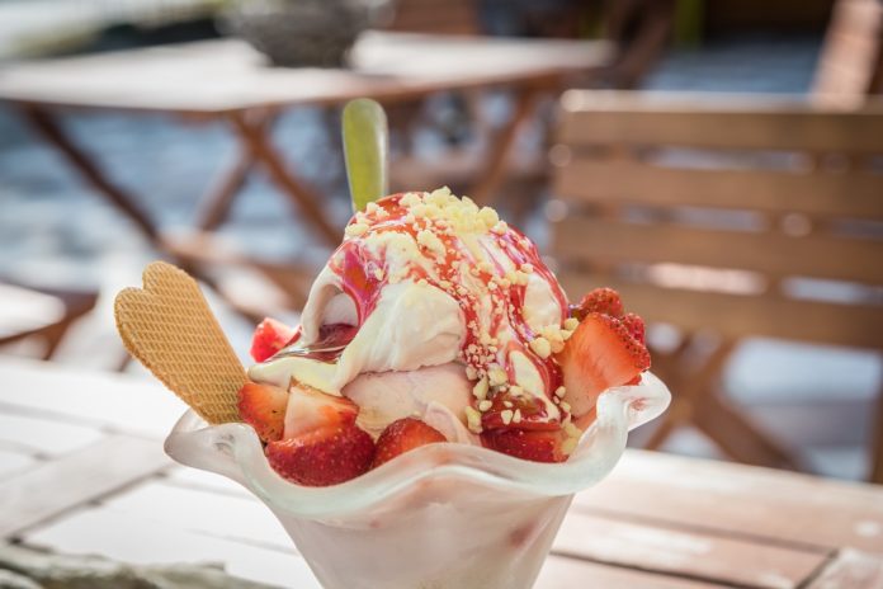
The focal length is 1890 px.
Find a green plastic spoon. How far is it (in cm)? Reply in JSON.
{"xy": [366, 150], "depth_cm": 48.6}
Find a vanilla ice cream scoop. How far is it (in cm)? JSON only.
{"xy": [431, 316], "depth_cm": 43.3}
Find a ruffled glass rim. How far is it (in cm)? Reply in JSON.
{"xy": [412, 463], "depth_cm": 39.5}
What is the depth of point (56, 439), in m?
0.64
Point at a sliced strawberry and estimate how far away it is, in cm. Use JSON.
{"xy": [322, 456], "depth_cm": 41.3}
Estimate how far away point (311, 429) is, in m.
0.42
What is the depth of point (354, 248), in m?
0.45
